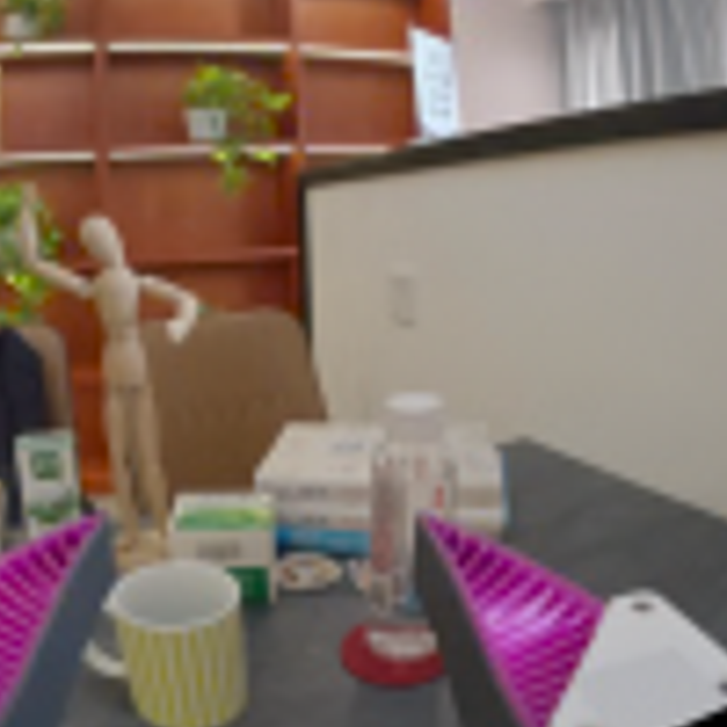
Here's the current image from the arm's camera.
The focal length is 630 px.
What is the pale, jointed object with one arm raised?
It is a wooden artist's mannequin.
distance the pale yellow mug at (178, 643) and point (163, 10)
Around 2.65m.
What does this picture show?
A gripper with ribbed magenta fingers is facing a cluttered dark table, with chairs and a wooden shelf behind it.
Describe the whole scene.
A dark grey table holds a striped mug, a jointed wooden figure, a clear bottle, some boxes and a round red item, with the magenta fingers of a gripper in the foreground. Behind the table are brown chairs and a reddish wooden shelf with green potted plants. A pale partition with a dark top edge stands on the right.
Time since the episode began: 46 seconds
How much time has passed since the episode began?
46 seconds
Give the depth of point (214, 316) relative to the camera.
1.20m, roughly.
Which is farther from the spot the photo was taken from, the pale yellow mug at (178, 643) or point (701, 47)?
Point (701, 47) is deeper.
